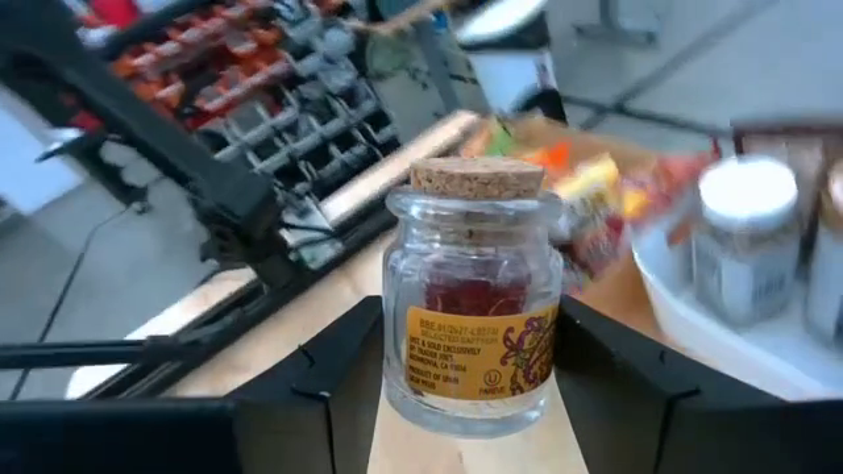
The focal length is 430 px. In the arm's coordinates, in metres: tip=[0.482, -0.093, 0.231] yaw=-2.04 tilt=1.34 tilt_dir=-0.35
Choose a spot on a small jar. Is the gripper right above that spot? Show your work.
Small jar: pixel (744, 262)
Where the gripper would land: (464, 313)
Error right in the image ≈ 0.129 m
Error up in the image ≈ 0.122 m
Image right, in the arm's axes = (cos(yaw), sin(yaw)) = (cos(-2.04), sin(-2.04)) = (-0.452, -0.892)
Image up, in the arm's axes = (-sin(yaw), cos(yaw)) = (0.892, -0.452)
Move = error right * image right + error up * image up = 0.129 * (-0.452, -0.892) + 0.122 * (0.892, -0.452) = (0.051, -0.170) m
Goal = tip + move = (0.482, -0.093) + (0.051, -0.170) = (0.533, -0.263) m
Distance to move = sqrt(0.051^2 + (-0.170)^2) = 0.177 m
Lined up (within 0.02 m)? 0.177 >= 0.02, so no
